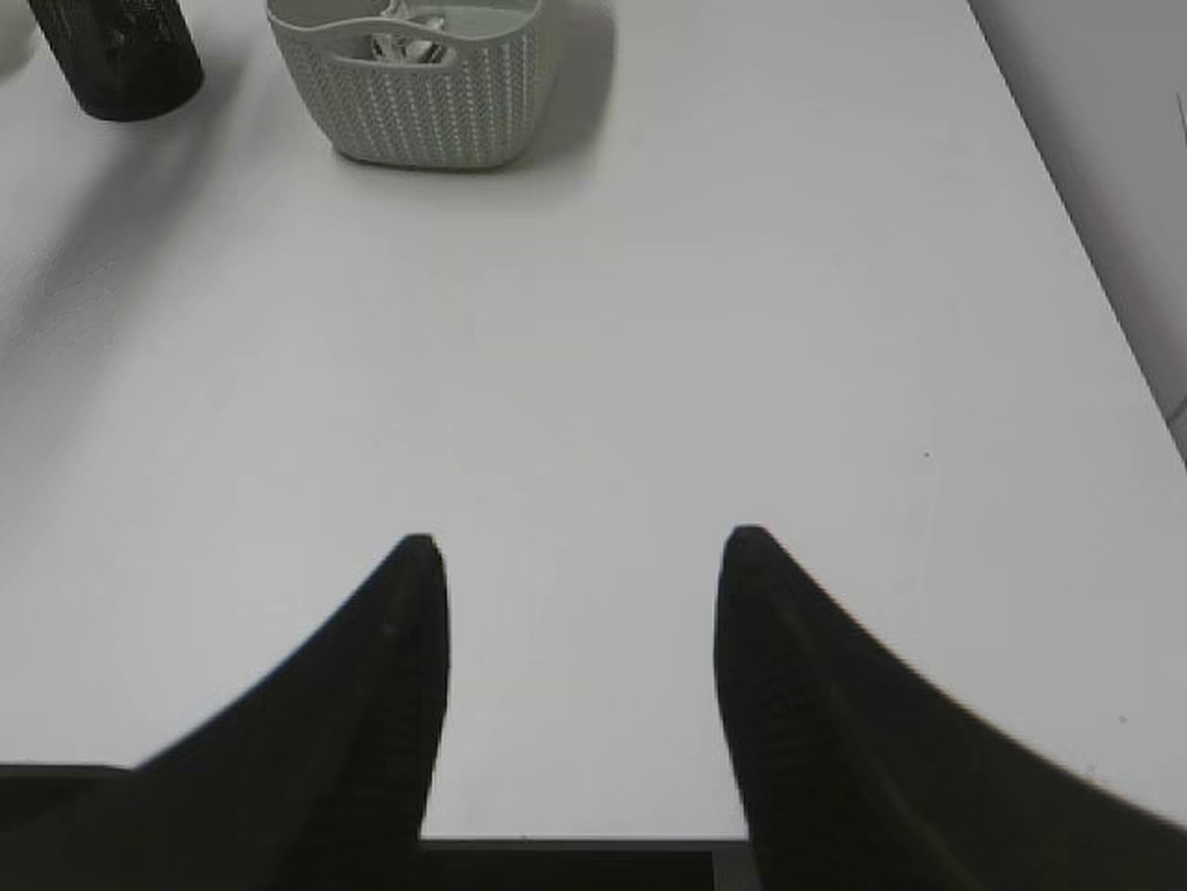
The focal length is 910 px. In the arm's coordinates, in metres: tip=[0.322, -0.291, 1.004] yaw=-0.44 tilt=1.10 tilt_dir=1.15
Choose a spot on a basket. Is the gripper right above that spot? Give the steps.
Basket: pixel (459, 112)
Spot straight below the gripper: below the picture
Error right in the picture ~ -0.067 m
Error up in the picture ~ 0.372 m
Picture right, in the arm's axes = (cos(yaw), sin(yaw)) = (cos(-0.44), sin(-0.44)) = (0.905, -0.426)
Picture up, in the arm's axes = (-sin(yaw), cos(yaw)) = (0.426, 0.905)
Move = error right * picture right + error up * picture up = -0.067 * (0.905, -0.426) + 0.372 * (0.426, 0.905) = (0.098, 0.365) m
Goal = tip + move = (0.322, -0.291) + (0.098, 0.365) = (0.420, 0.074) m
Distance to move = sqrt(0.098**2 + 0.365**2) = 0.378 m
Lined up (within 0.02 m)? 0.378 >= 0.02, so no
